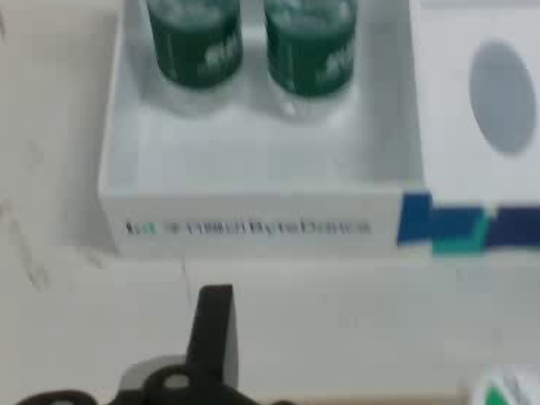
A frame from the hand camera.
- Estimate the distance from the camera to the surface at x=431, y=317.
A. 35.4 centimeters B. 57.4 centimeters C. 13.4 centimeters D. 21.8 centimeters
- B.
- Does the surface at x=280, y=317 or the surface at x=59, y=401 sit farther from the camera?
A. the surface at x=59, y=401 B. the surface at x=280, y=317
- B.
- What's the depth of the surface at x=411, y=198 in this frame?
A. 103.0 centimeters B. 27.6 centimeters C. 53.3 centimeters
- C.
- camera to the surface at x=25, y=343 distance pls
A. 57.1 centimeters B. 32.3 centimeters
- A.
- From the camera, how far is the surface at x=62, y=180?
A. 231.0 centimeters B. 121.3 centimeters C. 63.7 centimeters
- C.
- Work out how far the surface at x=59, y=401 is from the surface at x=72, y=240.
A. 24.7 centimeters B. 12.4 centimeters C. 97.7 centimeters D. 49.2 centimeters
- D.
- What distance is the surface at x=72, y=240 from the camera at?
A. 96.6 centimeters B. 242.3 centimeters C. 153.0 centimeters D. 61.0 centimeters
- D.
